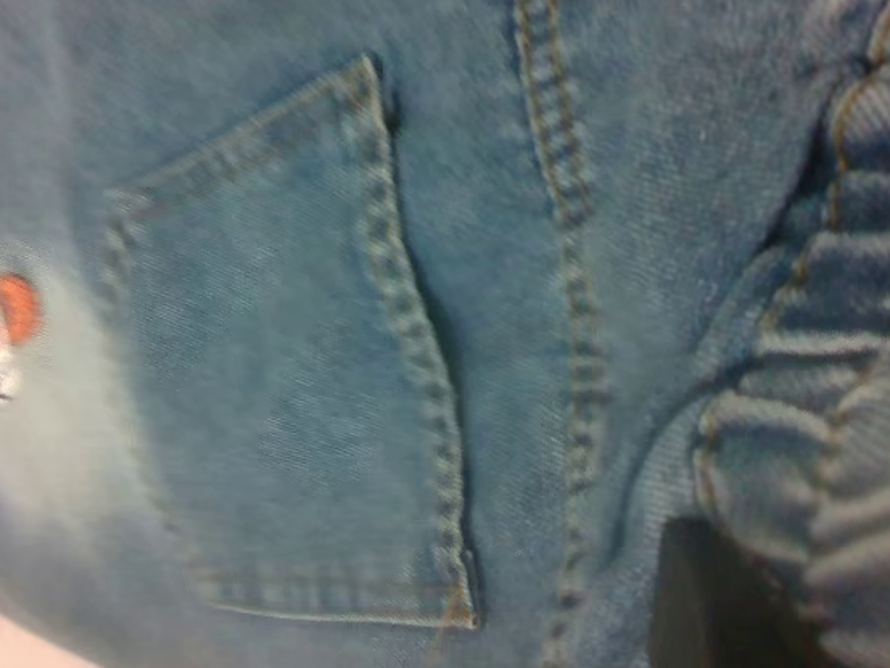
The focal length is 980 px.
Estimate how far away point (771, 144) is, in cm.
15.3
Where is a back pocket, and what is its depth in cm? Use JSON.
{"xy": [292, 382], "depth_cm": 24.4}
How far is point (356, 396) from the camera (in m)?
0.228
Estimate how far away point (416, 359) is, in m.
0.214
